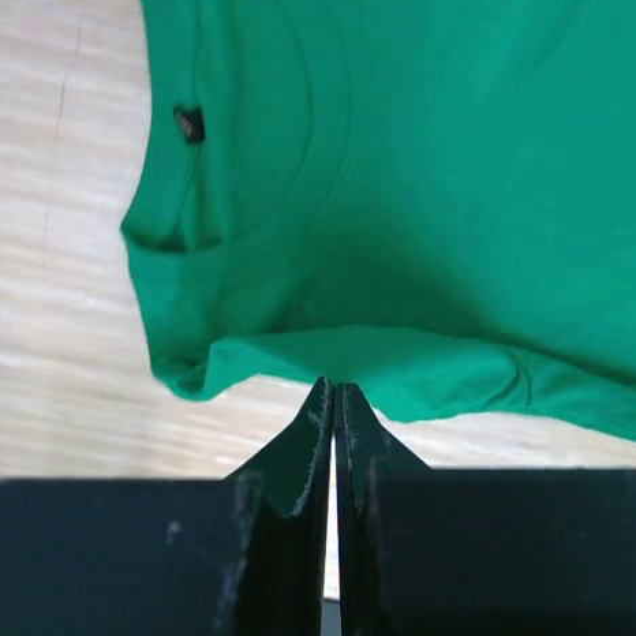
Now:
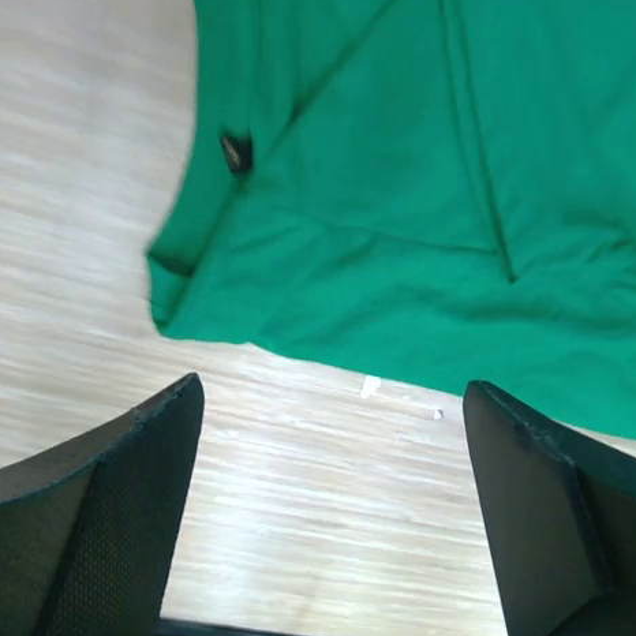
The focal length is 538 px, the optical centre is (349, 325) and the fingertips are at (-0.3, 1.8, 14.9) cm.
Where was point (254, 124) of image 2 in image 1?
[201, 98]
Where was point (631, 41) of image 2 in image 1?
out of view
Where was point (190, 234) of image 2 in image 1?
[158, 205]
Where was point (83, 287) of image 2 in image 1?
[76, 260]
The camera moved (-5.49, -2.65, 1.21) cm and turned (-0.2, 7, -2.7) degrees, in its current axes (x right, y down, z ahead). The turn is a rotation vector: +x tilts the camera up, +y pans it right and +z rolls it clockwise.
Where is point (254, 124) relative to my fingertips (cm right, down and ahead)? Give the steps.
In image 1: (201, 98)
Lens distortion: small
With the camera's turn undone = (201, 98) rotated by (0.2, -7, 2.7) degrees = (139, 78)
Parallax in x = 139 - 254 = -115 px
Pixels from centre = 139 - 349 = -210 px
Depth = (focal length * move right - pixels from centre * move ahead) / parallax = (538 * (-5.49) - (-210) * 1.21) / (-115) = (-2953.62 - (-254.1)) / (-115) = -2699.52 / (-115) = 23.5 cm
Right of the camera = (x - centre x) * depth / focal length = (254 - 349) * 23.5 / 538 = -4.1 cm
Down from the camera = (y - centre y) * depth / focal length = (124 - 325) * 23.5 / 538 = -8.8 cm
From the fingertips = (right, down, depth) - fingertips = (-4.1, -8.8, 23.5) - (-0.3, 1.8, 14.9) = (-3.8, -10.6, 8.6) cm
Would closing now pinch that exact spot? no
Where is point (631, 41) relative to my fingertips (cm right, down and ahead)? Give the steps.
In image 1: out of view, so can't triangulate
Estimated depth ≈ 23.7 cm
Right of the camera ≈ 12.6 cm
Down from the camera ≈ -12.7 cm
From the fingertips = (right, down, depth) - fingertips = (12.6, -12.7, 23.7) - (-0.3, 1.8, 14.9) = (12.9, -14.5, 8.8) cm
Would closing now pinch that exact spot? no
